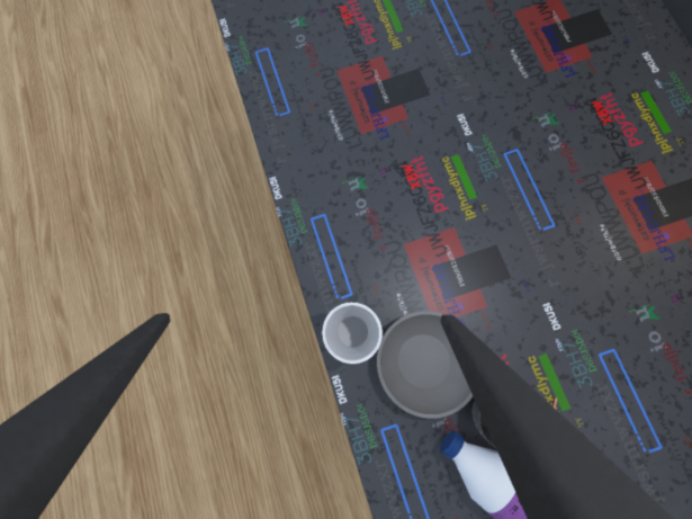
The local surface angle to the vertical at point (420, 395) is 52 deg.
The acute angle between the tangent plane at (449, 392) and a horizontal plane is 42 deg.
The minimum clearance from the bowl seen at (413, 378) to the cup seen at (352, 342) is 1.1 cm.
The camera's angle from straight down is 10 deg.
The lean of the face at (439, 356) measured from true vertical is 90 deg.
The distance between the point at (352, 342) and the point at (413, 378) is 9.4 cm.
